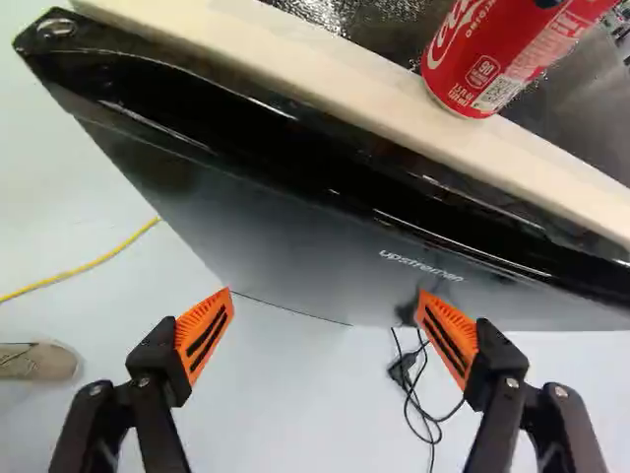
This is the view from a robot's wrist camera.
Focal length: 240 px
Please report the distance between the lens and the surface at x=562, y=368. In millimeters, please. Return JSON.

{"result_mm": 1084}

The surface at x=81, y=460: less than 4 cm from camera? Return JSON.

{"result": false}

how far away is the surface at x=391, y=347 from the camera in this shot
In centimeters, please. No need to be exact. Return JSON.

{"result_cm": 92}

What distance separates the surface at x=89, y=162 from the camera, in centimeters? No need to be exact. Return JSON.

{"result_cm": 80}

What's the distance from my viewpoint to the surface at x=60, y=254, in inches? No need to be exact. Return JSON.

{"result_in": 28}

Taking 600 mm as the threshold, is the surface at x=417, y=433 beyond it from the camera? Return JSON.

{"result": true}

